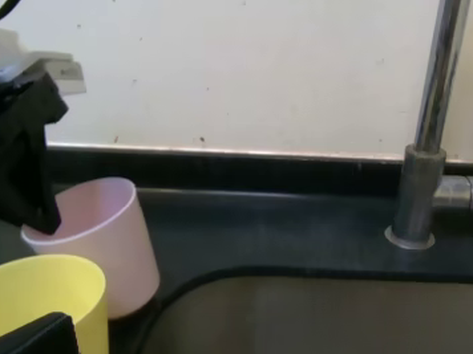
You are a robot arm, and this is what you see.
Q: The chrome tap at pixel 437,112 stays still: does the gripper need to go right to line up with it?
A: yes
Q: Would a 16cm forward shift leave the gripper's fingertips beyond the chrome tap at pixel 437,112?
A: no
